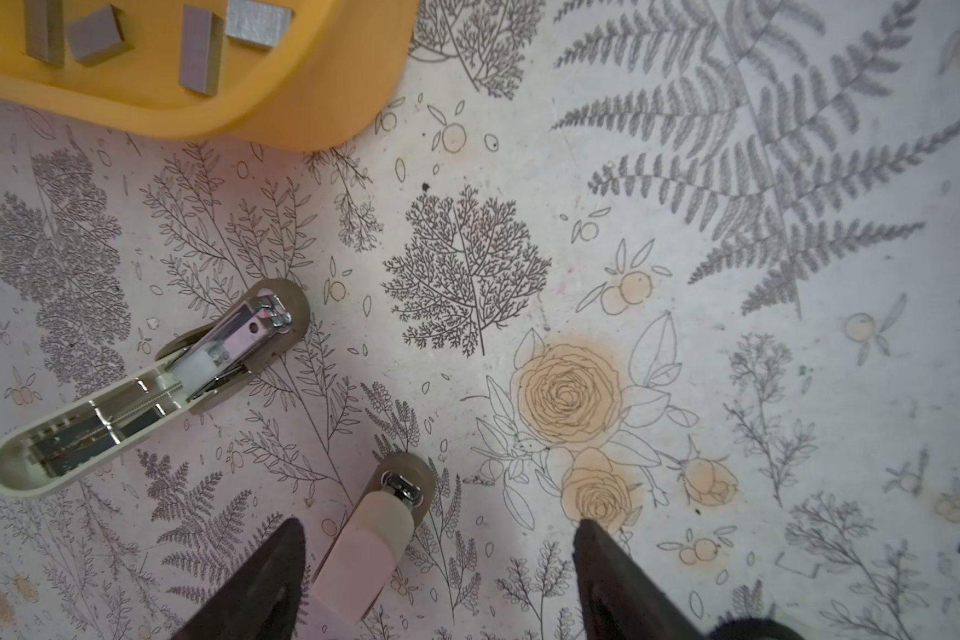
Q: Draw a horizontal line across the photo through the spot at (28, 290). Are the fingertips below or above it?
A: Below
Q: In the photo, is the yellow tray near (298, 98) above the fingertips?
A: Yes
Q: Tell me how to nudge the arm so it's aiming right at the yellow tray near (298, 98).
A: 3.3 cm to the left / 9.4 cm up
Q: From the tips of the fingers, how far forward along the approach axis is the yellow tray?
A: Approx. 4.0 cm
